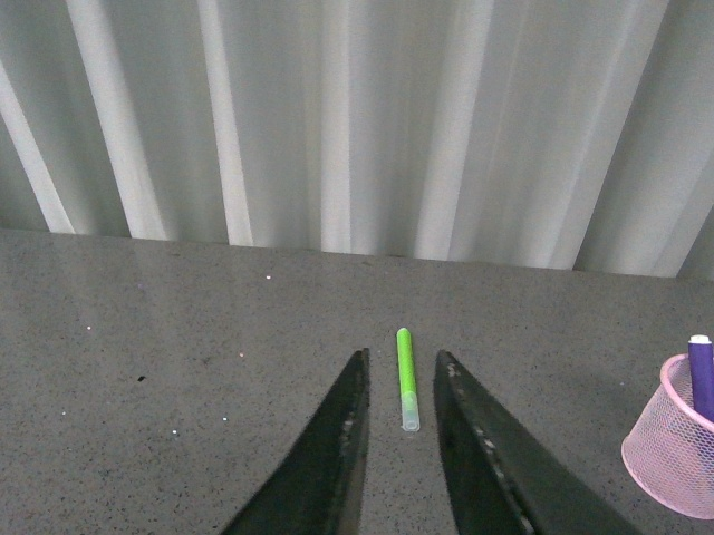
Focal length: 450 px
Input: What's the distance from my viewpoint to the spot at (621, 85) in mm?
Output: Roughly 530 mm.
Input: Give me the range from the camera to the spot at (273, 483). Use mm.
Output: Roughly 62 mm.
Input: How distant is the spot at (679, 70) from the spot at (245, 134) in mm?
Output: That's roughly 553 mm.
